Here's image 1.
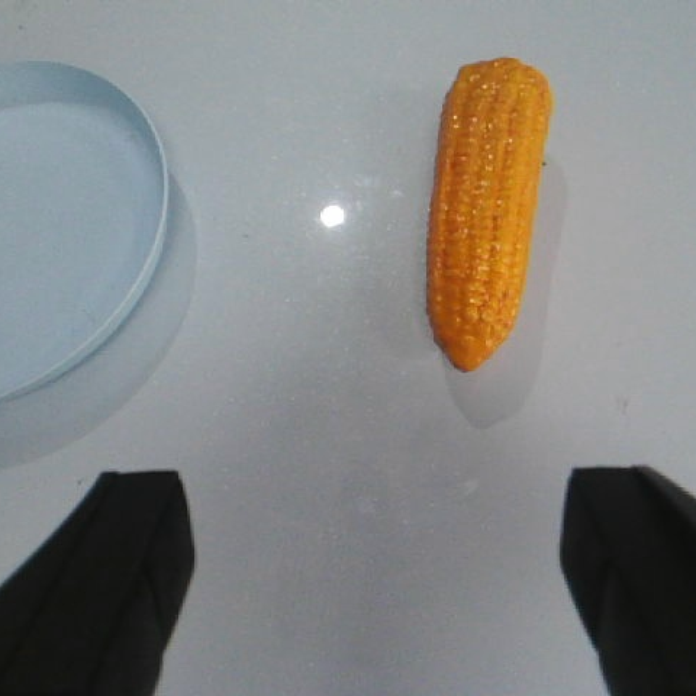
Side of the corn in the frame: right.
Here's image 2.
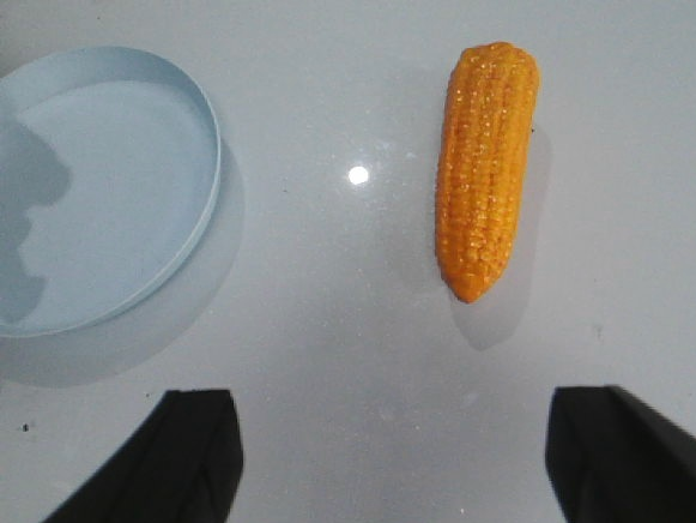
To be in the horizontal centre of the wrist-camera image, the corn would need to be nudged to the left.
